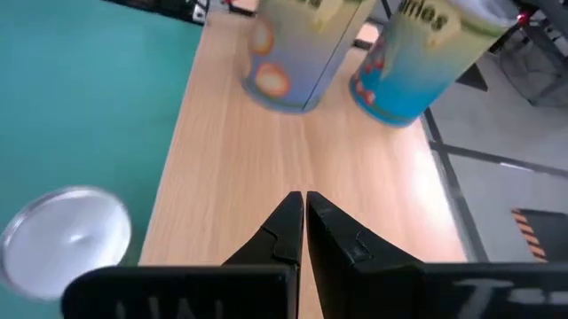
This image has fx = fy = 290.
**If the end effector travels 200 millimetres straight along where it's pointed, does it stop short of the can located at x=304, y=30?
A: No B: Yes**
A

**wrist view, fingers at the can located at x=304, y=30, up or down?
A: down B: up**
B

